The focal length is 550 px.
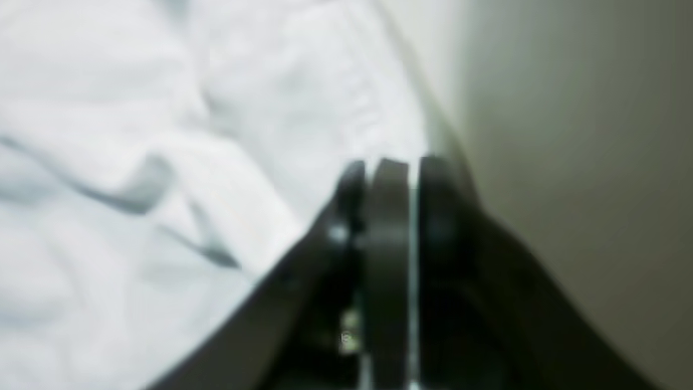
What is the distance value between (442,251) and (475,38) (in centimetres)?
7.4

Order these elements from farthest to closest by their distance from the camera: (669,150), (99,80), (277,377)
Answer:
(99,80) → (669,150) → (277,377)

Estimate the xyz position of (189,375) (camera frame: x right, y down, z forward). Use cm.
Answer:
(-1.8, 2.1, 6.6)

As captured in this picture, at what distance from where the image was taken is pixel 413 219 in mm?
94

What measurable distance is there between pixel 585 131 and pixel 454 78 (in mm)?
36

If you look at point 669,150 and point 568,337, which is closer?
point 568,337

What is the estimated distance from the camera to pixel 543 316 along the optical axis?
2.87 inches

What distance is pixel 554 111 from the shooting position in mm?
133

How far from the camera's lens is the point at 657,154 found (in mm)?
121

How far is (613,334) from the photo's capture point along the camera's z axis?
122mm

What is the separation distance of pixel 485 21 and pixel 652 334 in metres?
0.087

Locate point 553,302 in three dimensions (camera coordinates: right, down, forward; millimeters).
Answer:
(30, 15, 76)

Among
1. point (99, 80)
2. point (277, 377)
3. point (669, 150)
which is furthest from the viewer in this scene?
point (99, 80)

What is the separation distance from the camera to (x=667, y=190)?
119mm

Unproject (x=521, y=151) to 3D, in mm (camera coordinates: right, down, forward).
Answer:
(44, -11, 135)

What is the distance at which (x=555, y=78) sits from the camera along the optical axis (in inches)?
5.24

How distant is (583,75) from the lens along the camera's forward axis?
0.427 feet

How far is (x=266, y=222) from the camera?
0.142 metres

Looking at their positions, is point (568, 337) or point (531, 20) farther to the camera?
point (531, 20)

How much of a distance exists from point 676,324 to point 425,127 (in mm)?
75

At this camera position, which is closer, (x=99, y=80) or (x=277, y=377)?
(x=277, y=377)

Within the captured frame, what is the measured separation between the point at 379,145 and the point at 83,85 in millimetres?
92
